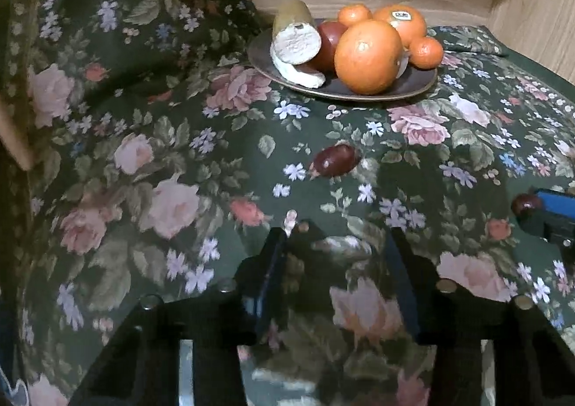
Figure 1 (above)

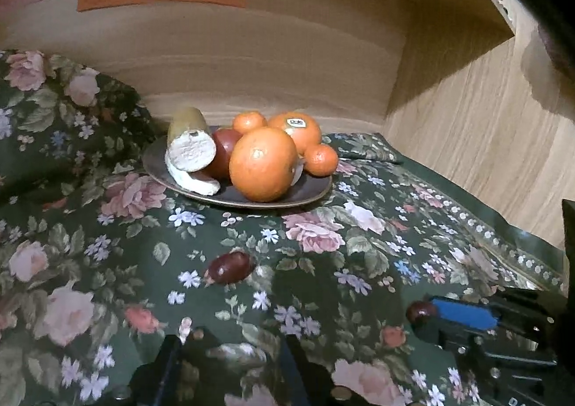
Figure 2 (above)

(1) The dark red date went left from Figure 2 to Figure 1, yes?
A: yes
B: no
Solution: B
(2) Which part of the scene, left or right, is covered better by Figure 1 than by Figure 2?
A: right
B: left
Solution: B
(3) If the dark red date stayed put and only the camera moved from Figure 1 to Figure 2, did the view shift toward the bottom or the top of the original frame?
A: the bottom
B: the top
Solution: B
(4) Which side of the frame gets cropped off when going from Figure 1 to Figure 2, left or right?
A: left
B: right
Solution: A
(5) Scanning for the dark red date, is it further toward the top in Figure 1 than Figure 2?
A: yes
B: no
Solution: A
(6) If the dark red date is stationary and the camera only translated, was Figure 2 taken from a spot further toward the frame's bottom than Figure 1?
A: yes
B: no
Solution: B
